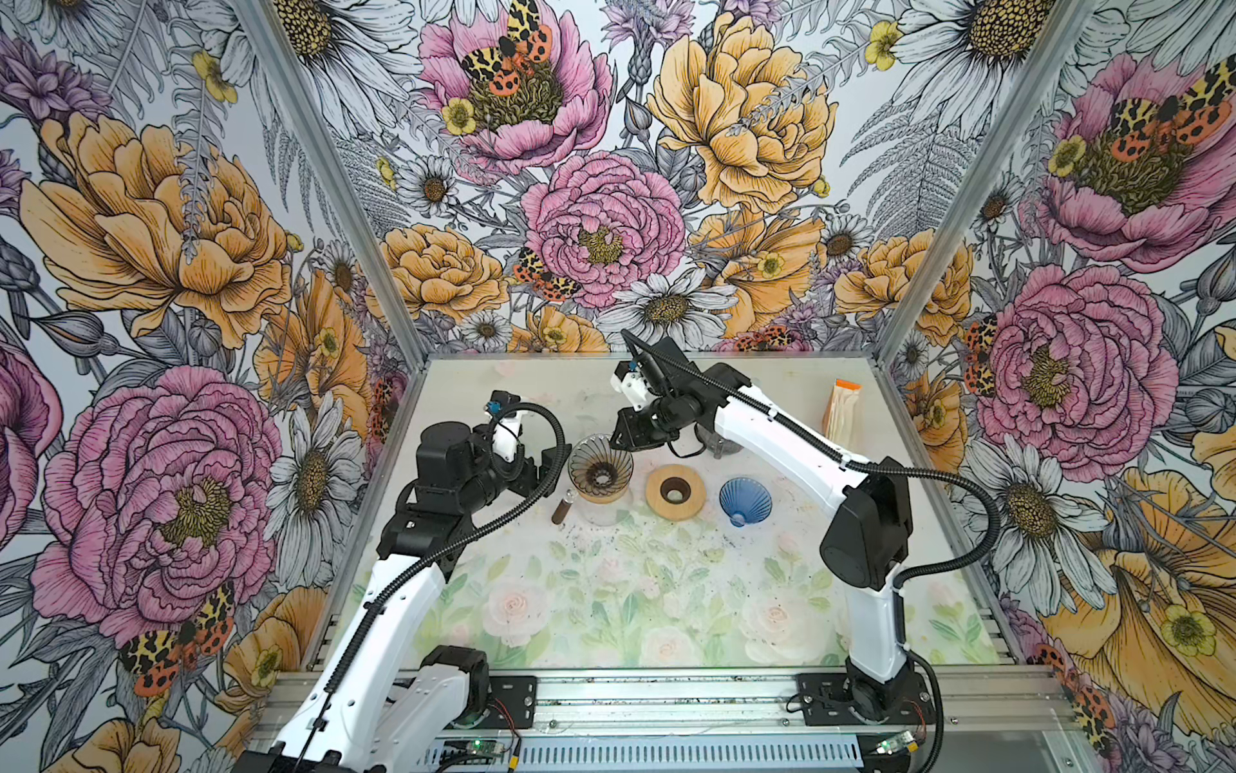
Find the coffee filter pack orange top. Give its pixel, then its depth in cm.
(841, 414), 101.5 cm
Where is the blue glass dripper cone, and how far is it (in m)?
(744, 501), 0.939 m
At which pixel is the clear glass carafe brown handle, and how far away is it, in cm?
(610, 512), 96.2 cm
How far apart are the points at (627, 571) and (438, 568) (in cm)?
44.0
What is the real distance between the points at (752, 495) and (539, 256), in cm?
67.0
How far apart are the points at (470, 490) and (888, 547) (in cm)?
49.2
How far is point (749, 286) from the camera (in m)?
1.13
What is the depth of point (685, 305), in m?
1.16
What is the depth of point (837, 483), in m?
0.52
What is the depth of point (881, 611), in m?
0.58
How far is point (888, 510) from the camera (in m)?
0.55
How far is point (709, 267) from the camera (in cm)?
108.2
